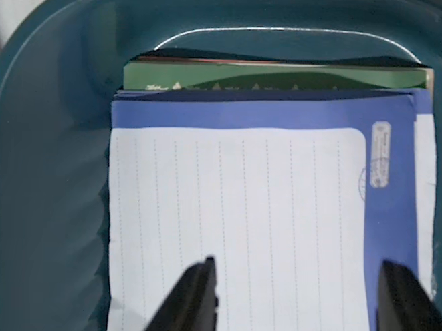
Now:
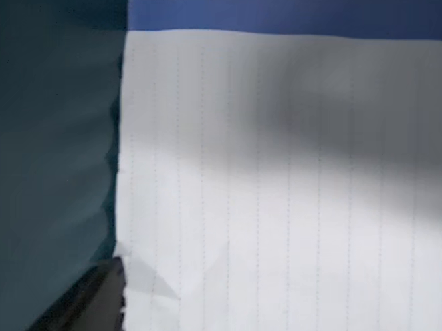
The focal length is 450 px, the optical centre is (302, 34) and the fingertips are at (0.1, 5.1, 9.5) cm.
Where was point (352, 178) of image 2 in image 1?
[294, 231]
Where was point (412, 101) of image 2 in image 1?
[334, 172]
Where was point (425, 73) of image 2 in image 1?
[342, 151]
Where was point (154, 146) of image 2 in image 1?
[139, 219]
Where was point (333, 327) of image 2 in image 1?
out of view
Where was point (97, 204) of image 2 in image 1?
[94, 270]
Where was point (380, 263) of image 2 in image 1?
[319, 293]
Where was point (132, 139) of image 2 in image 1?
[120, 215]
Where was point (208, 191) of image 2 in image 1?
[185, 251]
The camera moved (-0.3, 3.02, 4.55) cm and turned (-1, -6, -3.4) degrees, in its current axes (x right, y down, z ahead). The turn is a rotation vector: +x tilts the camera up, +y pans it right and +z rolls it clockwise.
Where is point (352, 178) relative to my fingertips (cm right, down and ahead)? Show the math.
In image 1: (294, 231)
Lens distortion: small, but non-square pixels can throw off triangulation
Estimated depth ≈ 13.2 cm
Right of the camera ≈ 1.5 cm
Down from the camera ≈ 4.0 cm
Offset = (right, down, depth) - fingertips = (1.5, 4.0, 13.2) - (0.1, 5.1, 9.5) = (1.4, -1.1, 3.7) cm
Would closing now pinch that exact spot? no
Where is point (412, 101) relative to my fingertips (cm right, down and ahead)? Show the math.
In image 1: (334, 172)
Lens distortion: small, but non-square pixels can throw off triangulation
Estimated depth ≈ 12.8 cm
Right of the camera = (x - centre x) × depth / focal length = (412 - 302) × 12.8 / 450 = 3.1 cm
Down from the camera = (y - centre y) × depth / focal length = (101 - 34) × 12.8 / 450 = 1.9 cm
Offset = (right, down, depth) - fingertips = (3.1, 1.9, 12.8) - (0.1, 5.1, 9.5) = (3.0, -3.2, 3.3) cm
Would closing now pinch that exact spot? no
